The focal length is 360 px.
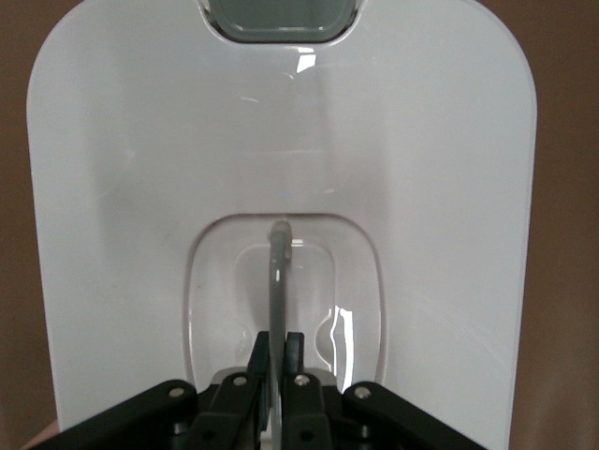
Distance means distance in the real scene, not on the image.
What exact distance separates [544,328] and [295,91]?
39.7cm

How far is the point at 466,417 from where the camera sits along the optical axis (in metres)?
0.181

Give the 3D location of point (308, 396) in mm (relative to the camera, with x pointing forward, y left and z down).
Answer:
(109, -2, 50)

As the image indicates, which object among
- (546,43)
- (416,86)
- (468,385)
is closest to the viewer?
(416,86)

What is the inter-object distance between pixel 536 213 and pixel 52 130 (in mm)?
417

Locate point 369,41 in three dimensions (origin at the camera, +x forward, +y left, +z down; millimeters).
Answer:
(150, -28, -78)

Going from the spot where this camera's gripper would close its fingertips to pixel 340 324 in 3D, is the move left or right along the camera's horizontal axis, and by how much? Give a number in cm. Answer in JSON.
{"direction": "right", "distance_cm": 2.9}

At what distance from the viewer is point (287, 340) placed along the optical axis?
0.497 feet

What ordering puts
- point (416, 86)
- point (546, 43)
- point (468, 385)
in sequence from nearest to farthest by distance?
point (416, 86)
point (468, 385)
point (546, 43)

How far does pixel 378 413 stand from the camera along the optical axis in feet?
0.329

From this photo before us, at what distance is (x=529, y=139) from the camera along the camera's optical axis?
0.160 meters

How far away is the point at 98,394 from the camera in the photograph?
0.181 meters

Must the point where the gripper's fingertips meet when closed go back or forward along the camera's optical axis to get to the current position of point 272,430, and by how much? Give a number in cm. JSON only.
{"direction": "back", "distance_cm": 2.8}

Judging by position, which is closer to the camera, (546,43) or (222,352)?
(222,352)

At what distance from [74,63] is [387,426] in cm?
18.1

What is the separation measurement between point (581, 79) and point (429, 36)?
0.315 meters

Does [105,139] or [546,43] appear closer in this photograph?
[105,139]

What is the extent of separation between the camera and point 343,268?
0.171 m

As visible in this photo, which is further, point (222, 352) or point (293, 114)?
point (222, 352)

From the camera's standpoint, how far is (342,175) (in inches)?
6.32

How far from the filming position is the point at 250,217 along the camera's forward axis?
0.167 meters

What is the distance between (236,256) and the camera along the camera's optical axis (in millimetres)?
170

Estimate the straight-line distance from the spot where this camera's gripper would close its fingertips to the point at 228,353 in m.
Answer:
0.030

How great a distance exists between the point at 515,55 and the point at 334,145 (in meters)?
0.086

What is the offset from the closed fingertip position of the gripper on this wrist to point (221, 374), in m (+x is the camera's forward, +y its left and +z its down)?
(-0.037, 0.018, -0.011)

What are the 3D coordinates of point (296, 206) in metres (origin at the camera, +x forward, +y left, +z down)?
(0.165, 0.003, -0.010)

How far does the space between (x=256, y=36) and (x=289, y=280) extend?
0.107m
